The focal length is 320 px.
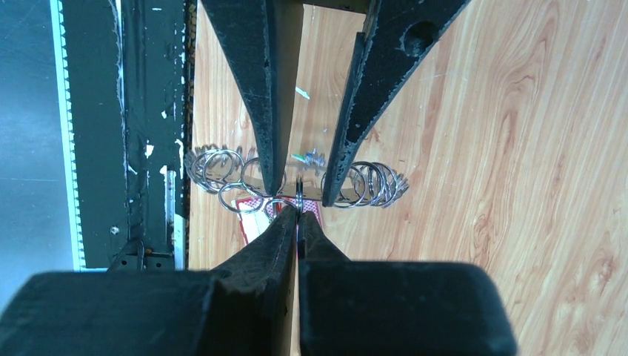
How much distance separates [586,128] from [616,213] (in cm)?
12.8

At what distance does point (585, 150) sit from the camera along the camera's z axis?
38.3 centimetres

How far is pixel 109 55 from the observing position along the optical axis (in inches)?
12.72

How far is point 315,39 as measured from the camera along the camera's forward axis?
0.33 m

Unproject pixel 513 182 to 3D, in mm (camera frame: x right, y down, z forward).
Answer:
(250, 8, 388)

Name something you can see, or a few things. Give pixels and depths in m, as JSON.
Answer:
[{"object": "keys", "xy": [309, 158], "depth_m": 0.365}]

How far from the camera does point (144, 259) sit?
1.231ft

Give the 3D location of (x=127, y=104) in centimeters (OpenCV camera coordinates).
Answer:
(-19.6, -7.6, 33.8)

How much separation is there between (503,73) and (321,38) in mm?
209

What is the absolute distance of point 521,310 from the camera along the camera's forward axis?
43.7 cm

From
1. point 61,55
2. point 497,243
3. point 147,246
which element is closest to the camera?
point 61,55

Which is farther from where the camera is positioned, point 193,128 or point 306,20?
point 193,128

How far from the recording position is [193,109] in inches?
13.60

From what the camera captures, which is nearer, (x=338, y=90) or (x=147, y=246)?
(x=338, y=90)

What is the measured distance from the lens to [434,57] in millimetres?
346

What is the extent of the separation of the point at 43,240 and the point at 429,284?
47.6 centimetres

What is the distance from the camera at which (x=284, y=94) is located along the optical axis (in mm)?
103

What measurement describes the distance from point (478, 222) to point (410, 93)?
18.7 cm
